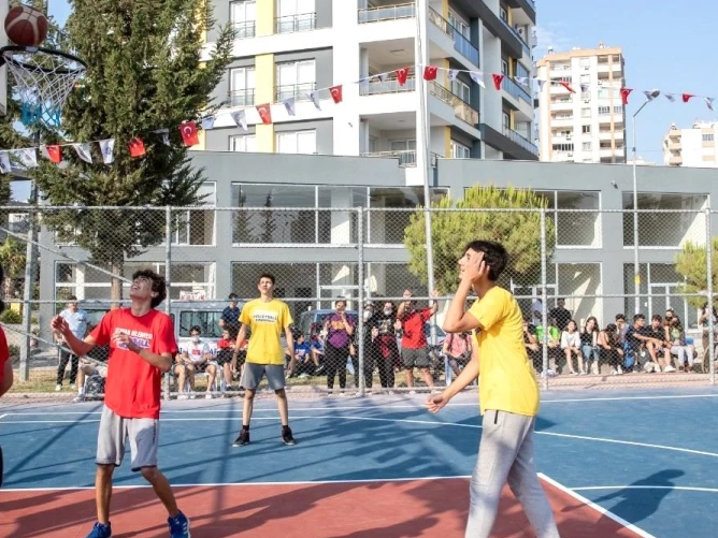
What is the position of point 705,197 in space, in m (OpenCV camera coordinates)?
(14.60, -3.04, 39.08)

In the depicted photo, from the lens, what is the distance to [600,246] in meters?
36.5

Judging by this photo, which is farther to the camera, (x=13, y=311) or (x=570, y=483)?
(x=13, y=311)

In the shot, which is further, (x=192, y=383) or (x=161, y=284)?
(x=192, y=383)

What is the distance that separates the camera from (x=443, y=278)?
90.7ft

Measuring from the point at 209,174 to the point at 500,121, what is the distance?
17.9 meters

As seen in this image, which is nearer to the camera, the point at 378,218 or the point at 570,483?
the point at 570,483

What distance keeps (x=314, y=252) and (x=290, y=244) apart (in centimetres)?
137

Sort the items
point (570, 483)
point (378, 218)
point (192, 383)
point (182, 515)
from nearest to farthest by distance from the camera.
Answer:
point (182, 515)
point (570, 483)
point (192, 383)
point (378, 218)

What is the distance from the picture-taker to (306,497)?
27.3 ft

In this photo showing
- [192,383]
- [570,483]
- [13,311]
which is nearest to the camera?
[570,483]

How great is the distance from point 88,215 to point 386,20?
20.7 metres

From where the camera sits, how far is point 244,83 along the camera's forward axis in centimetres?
3836

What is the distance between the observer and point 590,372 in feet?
67.0

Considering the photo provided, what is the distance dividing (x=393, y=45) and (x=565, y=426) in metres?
26.6

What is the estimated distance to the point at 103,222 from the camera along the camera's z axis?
18.6m

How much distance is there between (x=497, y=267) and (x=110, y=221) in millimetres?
14165

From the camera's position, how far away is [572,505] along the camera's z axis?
7.93m

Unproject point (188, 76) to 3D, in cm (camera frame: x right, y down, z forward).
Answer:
(-343, -389, 1883)

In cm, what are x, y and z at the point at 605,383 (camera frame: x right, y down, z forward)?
(479, 222, 1820)

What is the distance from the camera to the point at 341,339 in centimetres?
1705

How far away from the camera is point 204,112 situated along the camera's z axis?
1966 centimetres

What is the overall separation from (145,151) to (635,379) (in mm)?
10792
